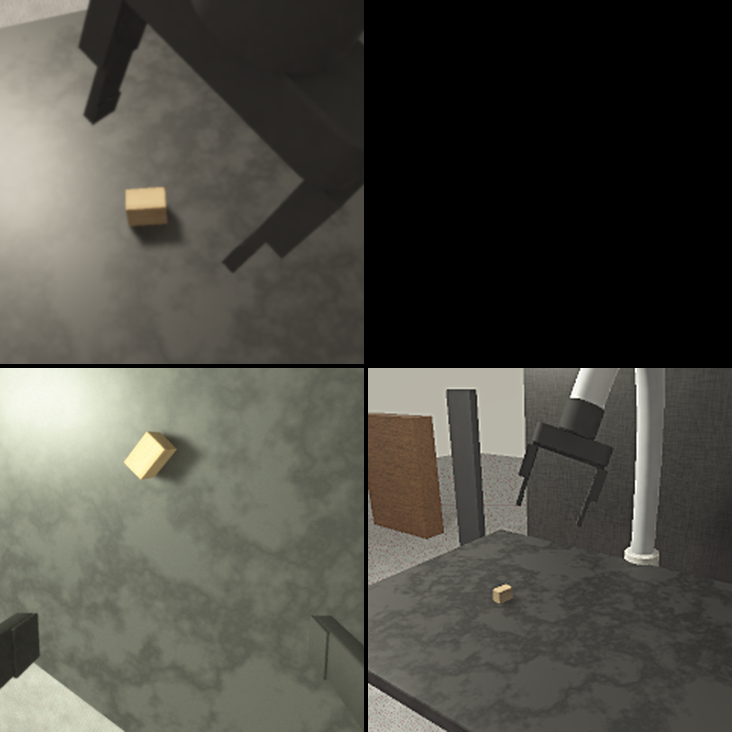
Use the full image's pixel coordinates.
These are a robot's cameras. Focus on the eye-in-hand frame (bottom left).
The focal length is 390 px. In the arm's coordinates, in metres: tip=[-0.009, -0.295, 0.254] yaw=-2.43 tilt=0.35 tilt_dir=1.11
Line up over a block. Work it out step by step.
Block: pixel (150, 455)
Going straight down, the gripper lands at: (264, 528)
Offset right in the image ≈ -0.098 m
Offset up in the image ≈ 0.063 m
Image right, in the arm's axes = (cos(yaw), sin(yaw)) = (cos(-2.43), sin(-2.43)) = (-0.757, -0.653)
Image up, in the arm's axes = (-sin(yaw), cos(yaw)) = (0.653, -0.757)
Move = offset right × image right + offset up × image up = -0.098 × (-0.757, -0.653) + 0.063 × (0.653, -0.757) = (0.115, 0.016) m
Goal = tip + move = (-0.009, -0.295) + (0.115, 0.016) = (0.106, -0.279) m
Length of the move = √(0.115² + 0.016²) = 0.116 m
Already lined up (within 0.02 m)? 0.116 ≥ 0.02, so no
